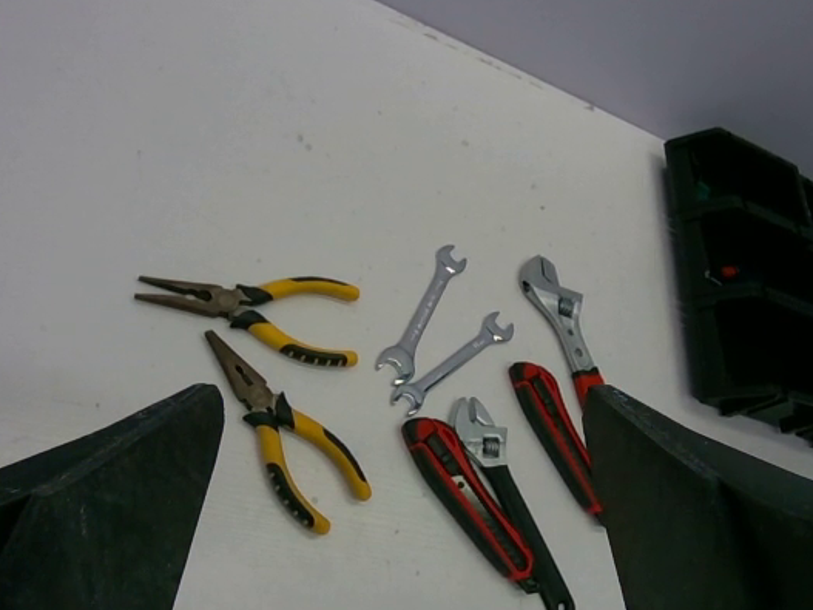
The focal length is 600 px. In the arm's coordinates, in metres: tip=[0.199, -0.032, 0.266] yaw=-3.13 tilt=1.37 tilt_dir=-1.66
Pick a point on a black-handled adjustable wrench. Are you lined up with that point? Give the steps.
Black-handled adjustable wrench: at (506, 493)
Where the gripper would land, going straight down: (224, 537)
Gap right in the image ≈ 0.211 m
Gap up in the image ≈ 0.045 m
Image right, in the arm's axes = (cos(yaw), sin(yaw)) = (cos(-3.13), sin(-3.13)) = (-1.000, -0.012)
Image up, in the arm's axes = (-sin(yaw), cos(yaw)) = (0.012, -1.000)
Move = gap right × image right + gap up × image up = 0.211 × (-1.000, -0.012) + 0.045 × (0.012, -1.000) = (-0.210, -0.048) m
Target = tip + move = (0.199, -0.032) + (-0.210, -0.048) = (-0.011, -0.080) m
Distance to move = √((-0.210)² + (-0.048)²) = 0.215 m
Lined up (within 0.02 m)? 0.215 ≥ 0.02, so no
